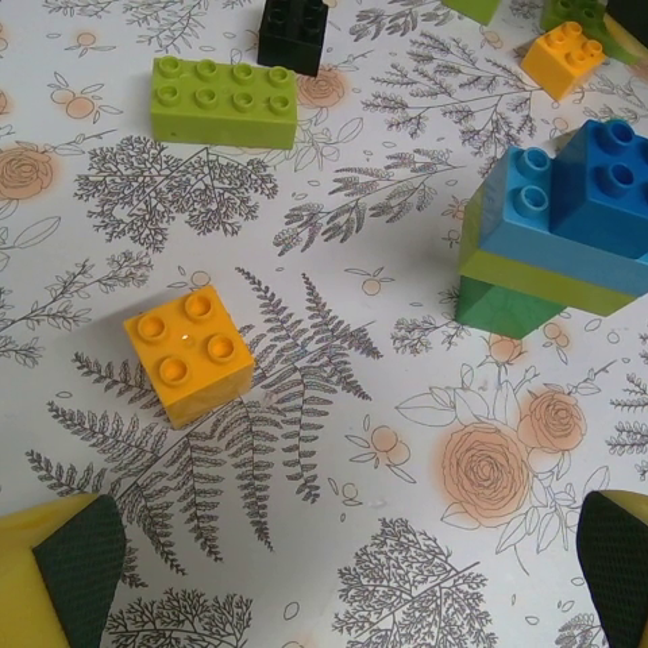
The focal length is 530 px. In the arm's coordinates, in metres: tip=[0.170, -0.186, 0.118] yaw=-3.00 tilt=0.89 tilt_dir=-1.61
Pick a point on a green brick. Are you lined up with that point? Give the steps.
Green brick: at (207, 101)
Spot straight below the gripper: (287, 538)
Gap right in the picture ≈ -0.043 m
Gap up in the picture ≈ 0.175 m
Picture right, in the arm's axes = (cos(yaw), sin(yaw)) = (cos(-3.00), sin(-3.00)) = (-0.990, -0.141)
Picture up, in the arm's axes = (-sin(yaw), cos(yaw)) = (0.141, -0.990)
Move = gap right * picture right + gap up * picture up = -0.043 * (-0.990, -0.141) + 0.175 * (0.141, -0.990) = (0.067, -0.167) m
Target = tip + move = (0.170, -0.186) + (0.067, -0.167) = (0.237, -0.353) m
Distance to move = sqrt(0.067^2 + (-0.167)^2) = 0.180 m
Lined up (within 0.02 m)? 0.180 >= 0.02, so no
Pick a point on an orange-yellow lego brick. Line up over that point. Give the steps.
Orange-yellow lego brick: at (195, 357)
Spot straight below the gripper: (287, 538)
Gap right in the picture ≈ -0.035 m
Gap up in the picture ≈ 0.052 m
Picture right, in the arm's axes = (cos(yaw), sin(yaw)) = (cos(-3.00), sin(-3.00)) = (-0.990, -0.141)
Picture up, in the arm's axes = (-sin(yaw), cos(yaw)) = (0.141, -0.990)
Move = gap right * picture right + gap up * picture up = -0.035 * (-0.990, -0.141) + 0.052 * (0.141, -0.990) = (0.042, -0.047) m
Target = tip + move = (0.170, -0.186) + (0.042, -0.047) = (0.212, -0.233) m
Distance to move = sqrt(0.042^2 + (-0.047)^2) = 0.063 m
Lined up already (within 0.02 m)? 0.063 >= 0.02, so no
